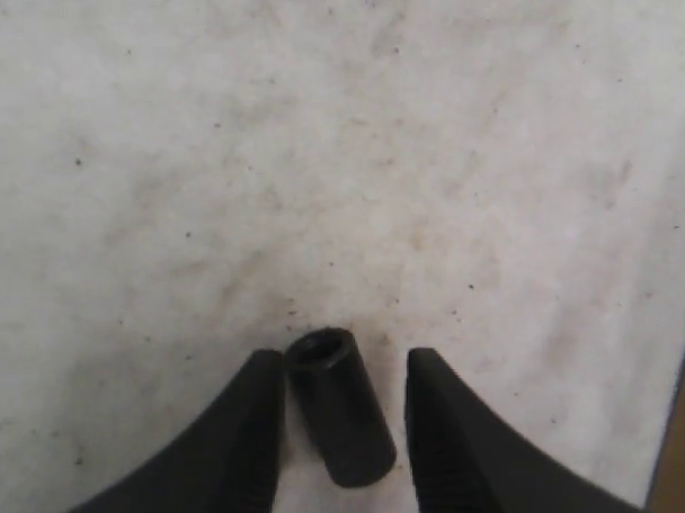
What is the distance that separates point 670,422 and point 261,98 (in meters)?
0.166

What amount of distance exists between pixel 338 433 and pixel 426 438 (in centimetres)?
3.2

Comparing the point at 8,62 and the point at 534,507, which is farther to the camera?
the point at 8,62

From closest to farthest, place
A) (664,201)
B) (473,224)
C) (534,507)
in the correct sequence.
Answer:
(534,507)
(473,224)
(664,201)

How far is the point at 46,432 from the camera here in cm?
12.1

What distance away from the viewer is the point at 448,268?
0.147 metres

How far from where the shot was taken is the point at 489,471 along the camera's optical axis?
0.073 metres

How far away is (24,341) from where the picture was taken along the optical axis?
0.116m

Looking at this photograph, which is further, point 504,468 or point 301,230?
point 301,230

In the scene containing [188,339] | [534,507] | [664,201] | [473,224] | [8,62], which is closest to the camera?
[534,507]

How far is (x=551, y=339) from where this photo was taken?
16.4 cm

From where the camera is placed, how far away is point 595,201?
160 millimetres

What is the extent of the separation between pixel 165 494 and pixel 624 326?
0.499 ft

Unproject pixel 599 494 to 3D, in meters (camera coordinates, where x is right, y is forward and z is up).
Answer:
(0.031, 0.069, -0.029)

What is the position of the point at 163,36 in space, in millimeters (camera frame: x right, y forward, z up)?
(-37, 113, 45)

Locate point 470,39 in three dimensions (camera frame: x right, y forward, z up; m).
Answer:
(0.032, 0.137, 0.054)

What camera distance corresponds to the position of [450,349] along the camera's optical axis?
153 millimetres

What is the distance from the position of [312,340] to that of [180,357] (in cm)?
3.0

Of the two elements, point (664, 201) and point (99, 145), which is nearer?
point (99, 145)

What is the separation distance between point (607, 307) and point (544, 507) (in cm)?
12.0

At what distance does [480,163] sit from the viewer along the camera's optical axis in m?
0.145

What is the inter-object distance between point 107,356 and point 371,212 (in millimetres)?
68

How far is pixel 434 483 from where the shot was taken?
9.7 cm
